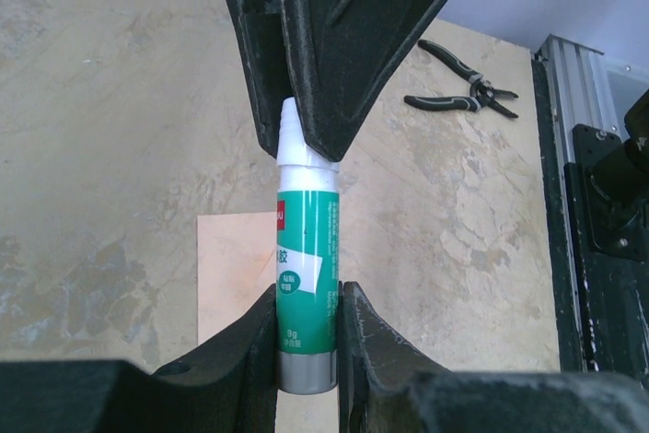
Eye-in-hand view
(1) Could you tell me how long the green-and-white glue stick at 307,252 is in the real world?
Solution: ~71 mm
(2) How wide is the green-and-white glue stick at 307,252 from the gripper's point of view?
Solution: ~18 mm
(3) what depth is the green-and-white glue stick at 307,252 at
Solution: ~113 mm
